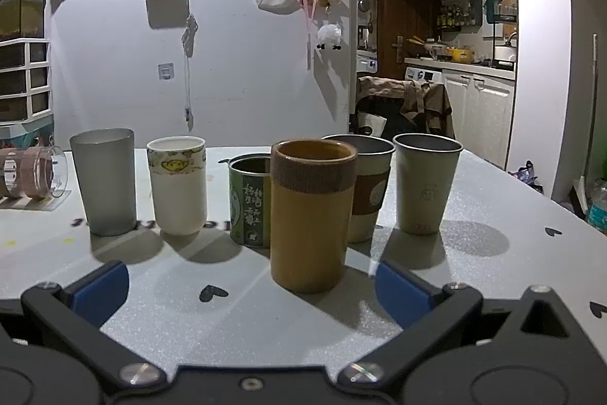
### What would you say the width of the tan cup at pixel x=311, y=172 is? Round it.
~0.06 m.

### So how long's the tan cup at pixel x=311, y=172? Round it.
~0.13 m.

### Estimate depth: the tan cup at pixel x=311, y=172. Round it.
~0.28 m.

